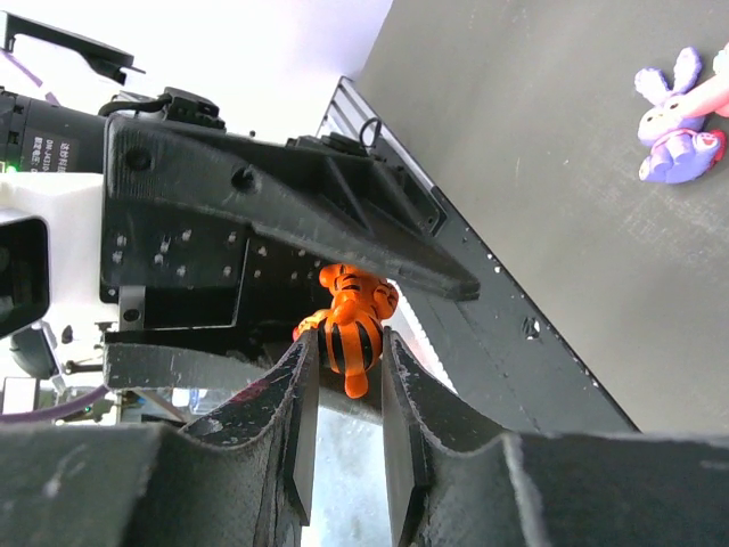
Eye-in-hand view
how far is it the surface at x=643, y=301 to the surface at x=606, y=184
About 0.093 metres
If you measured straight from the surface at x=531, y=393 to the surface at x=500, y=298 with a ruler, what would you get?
About 0.088 metres
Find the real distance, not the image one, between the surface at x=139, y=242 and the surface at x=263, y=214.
About 0.051 metres
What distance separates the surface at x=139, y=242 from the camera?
About 0.159 metres
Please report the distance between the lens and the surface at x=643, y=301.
About 0.302 metres
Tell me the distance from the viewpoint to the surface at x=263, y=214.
About 0.143 metres
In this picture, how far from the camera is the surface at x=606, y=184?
About 0.335 metres
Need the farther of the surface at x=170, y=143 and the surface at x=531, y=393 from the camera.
The surface at x=531, y=393
